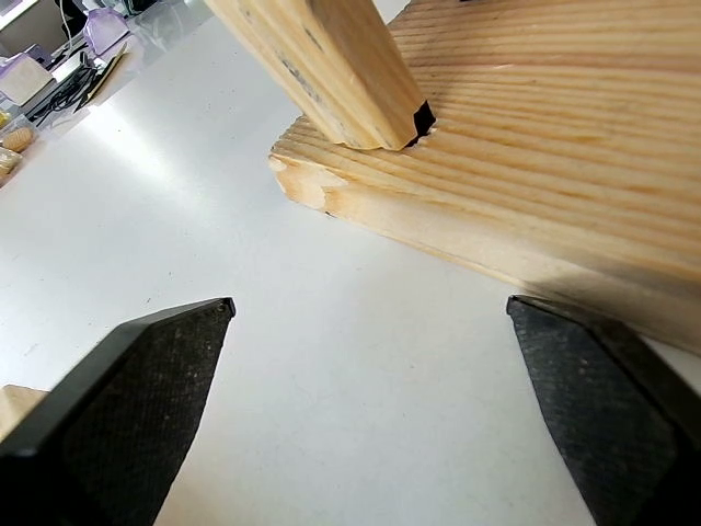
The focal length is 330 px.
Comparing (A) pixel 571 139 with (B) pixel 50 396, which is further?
(A) pixel 571 139

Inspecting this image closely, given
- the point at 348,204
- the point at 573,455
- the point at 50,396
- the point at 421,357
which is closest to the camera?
the point at 50,396

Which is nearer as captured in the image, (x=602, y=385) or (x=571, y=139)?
(x=602, y=385)

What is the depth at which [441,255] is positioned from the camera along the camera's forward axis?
4.62 inches

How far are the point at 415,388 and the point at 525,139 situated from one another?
3.17 inches

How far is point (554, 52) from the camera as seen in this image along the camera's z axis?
0.375 feet

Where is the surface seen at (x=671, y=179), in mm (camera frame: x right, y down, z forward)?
(71, -24, 75)

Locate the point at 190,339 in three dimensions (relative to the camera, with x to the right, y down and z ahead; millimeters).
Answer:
(-40, 13, 78)

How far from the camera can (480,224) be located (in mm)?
95

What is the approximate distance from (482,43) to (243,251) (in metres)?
0.138

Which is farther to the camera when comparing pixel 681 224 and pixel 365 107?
pixel 365 107

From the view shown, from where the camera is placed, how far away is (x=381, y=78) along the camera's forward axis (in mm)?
103

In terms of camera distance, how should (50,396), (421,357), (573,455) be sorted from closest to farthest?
(50,396), (573,455), (421,357)

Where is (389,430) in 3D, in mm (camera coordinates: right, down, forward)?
(8, 41, 94)

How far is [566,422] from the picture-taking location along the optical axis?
0.223 feet

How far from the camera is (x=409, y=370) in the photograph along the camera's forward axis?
3.97 inches

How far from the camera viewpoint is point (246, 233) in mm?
172

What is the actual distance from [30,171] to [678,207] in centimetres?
62.0

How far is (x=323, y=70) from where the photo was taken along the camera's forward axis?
0.103 m

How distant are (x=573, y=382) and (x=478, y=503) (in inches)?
1.42

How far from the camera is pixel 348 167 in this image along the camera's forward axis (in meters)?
0.126

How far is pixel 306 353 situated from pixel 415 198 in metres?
0.065

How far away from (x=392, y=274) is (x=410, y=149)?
0.147 ft
